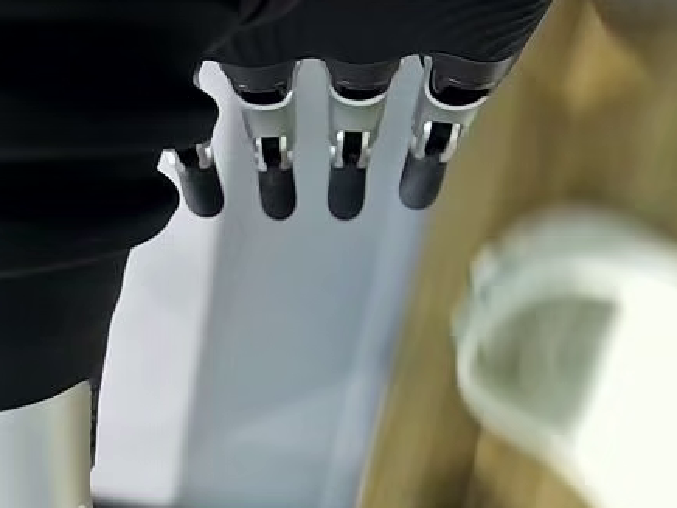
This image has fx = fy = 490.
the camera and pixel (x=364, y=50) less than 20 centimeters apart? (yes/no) Yes
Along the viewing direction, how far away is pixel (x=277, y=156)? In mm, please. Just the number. 172
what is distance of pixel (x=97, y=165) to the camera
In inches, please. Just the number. 2.4
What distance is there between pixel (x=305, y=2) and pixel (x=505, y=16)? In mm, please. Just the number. 33
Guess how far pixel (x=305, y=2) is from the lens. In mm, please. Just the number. 74
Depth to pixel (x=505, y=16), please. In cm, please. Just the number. 8.3
